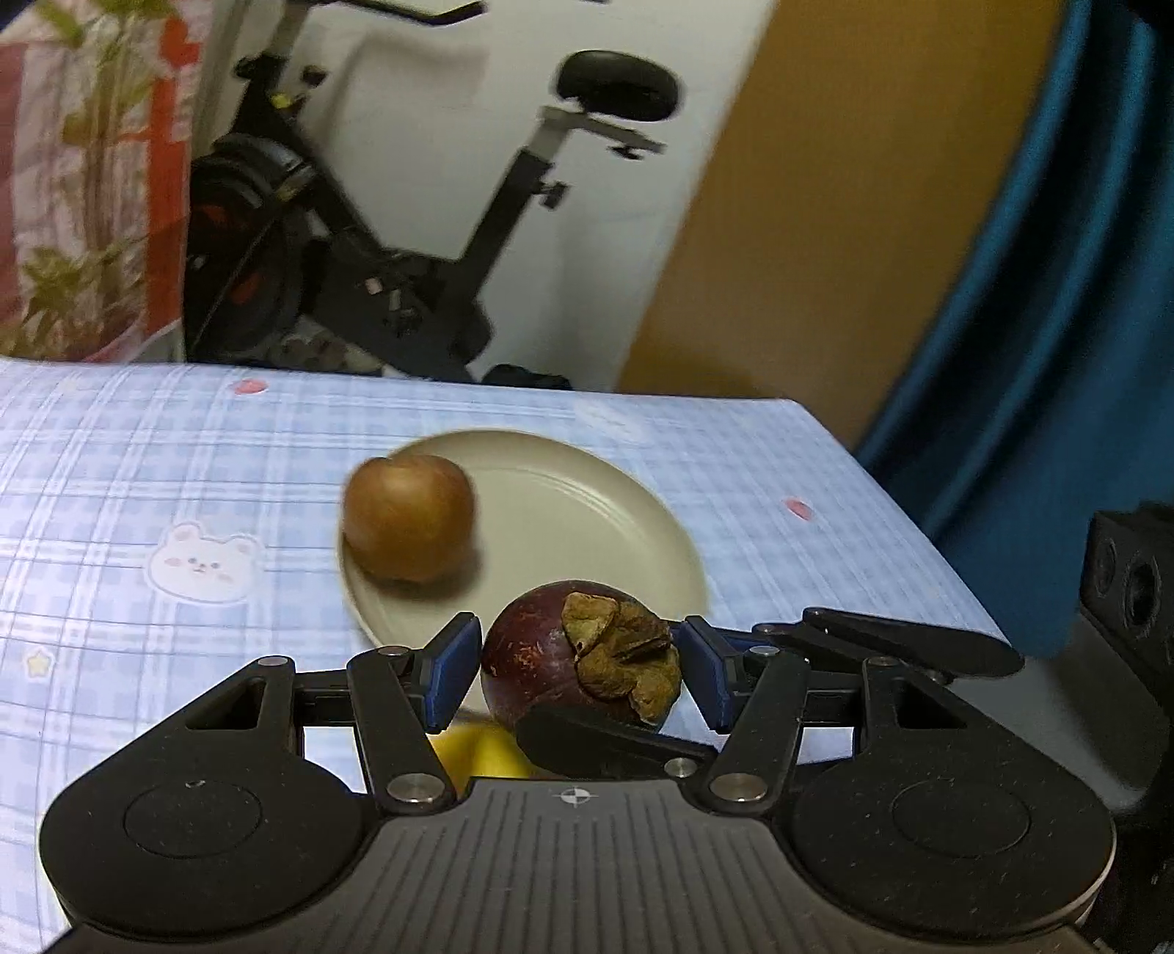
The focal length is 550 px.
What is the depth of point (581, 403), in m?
0.448
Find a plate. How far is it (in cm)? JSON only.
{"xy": [587, 500], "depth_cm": 33.2}
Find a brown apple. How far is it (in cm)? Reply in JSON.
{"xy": [408, 517], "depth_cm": 22.2}
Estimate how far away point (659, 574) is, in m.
0.302
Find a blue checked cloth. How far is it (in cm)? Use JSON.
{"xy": [147, 456], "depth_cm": 25.8}
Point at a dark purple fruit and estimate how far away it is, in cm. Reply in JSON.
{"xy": [529, 660], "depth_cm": 13.8}
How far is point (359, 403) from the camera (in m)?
0.360
